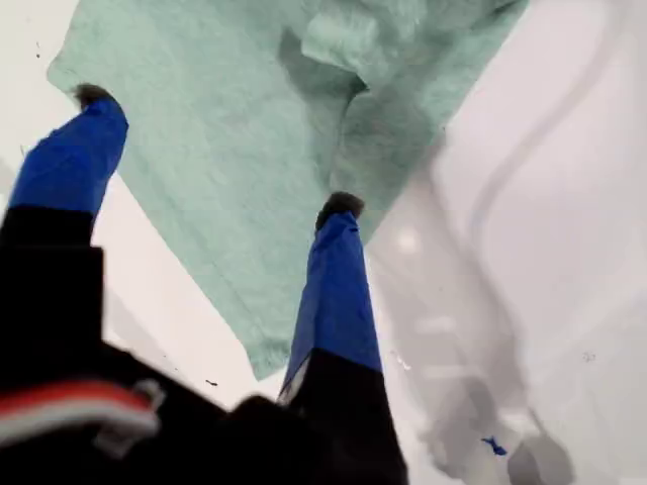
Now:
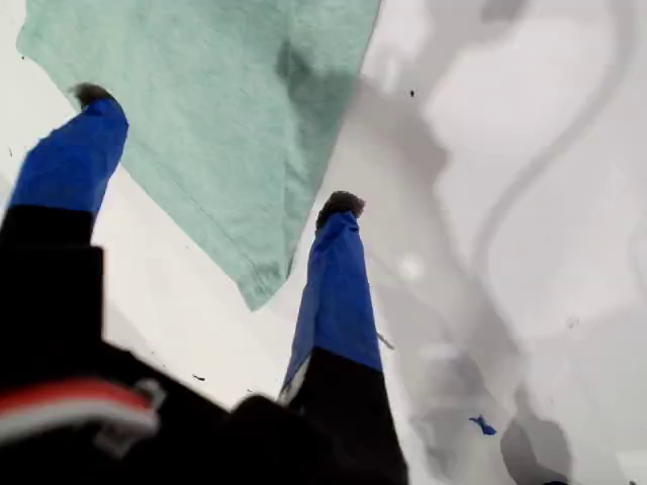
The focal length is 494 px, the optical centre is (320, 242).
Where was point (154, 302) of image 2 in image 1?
[166, 308]
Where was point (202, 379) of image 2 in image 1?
[214, 384]
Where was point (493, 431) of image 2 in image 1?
[504, 452]
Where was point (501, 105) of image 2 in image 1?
[529, 148]
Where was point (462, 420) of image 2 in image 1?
[473, 440]
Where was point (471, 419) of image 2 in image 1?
[483, 440]
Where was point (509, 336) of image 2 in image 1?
[523, 365]
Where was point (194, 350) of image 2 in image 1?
[206, 355]
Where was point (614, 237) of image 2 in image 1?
[631, 279]
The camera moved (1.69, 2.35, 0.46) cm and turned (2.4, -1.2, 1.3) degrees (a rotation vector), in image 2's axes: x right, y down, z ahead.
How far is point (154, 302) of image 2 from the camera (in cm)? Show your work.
Same point in image 1: (166, 308)
Lens distortion: small
With the camera's turn undone = (166, 308) rotated by (-2.4, 1.2, -1.3) degrees = (178, 332)
Shift in y = 332 - 302 = 30 px
Pixels from centre = 332 - 242 = 90 px
Depth = (focal length * move down - pixels from centre * move ahead) / shift = (494 * 2.35 - 90 * 0.46) / 30 = (1160.9 - 41.4) / 30 = 1119.5 / 30 = 37.3 cm
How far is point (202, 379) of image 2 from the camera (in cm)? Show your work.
Same point in image 1: (214, 384)
Lens distortion: small
With the camera's turn undone = (214, 384) rotated by (-2.4, 1.2, -1.3) degrees = (227, 408)
Shift in y = 408 - 379 = 29 px
Pixels from centre = 408 - 242 = 166 px
Depth = (focal length * move down - pixels from centre * move ahead) / shift = (494 * 2.35 - 166 * 0.46) / 29 = (1160.9 - 76.36) / 29 = 1084.54 / 29 = 37.4 cm
